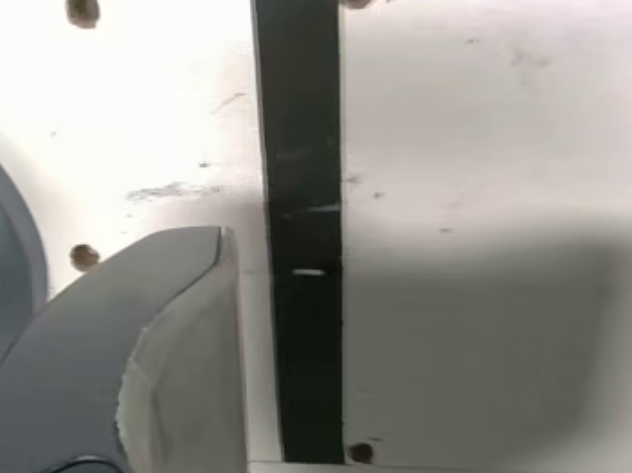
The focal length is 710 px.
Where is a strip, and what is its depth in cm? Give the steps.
Position in the image: (303, 193)
Endpoints: (266, 203), (342, 202)
Span in pixels = √((342 - 266)² + (203 - 202)²) = 76 px
Real span ≈ 1.9 cm
Distance = focal length · real span / span in pixels = 710 · 1.9 / 76 = 17.8 cm
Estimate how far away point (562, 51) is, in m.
0.16
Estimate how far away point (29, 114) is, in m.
0.18
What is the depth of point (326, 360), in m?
0.21
